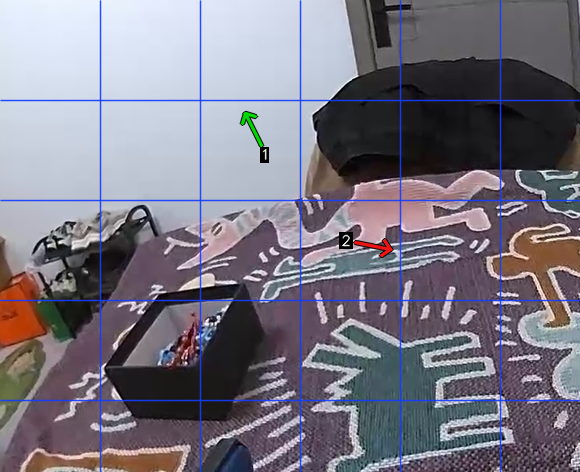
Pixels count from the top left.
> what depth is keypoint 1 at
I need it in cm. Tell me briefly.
187.1 cm.
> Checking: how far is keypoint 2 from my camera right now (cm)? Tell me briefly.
It's roughly 53.7 cm from the lens.
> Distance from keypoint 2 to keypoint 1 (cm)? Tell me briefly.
They're about 145.8 cm apart.
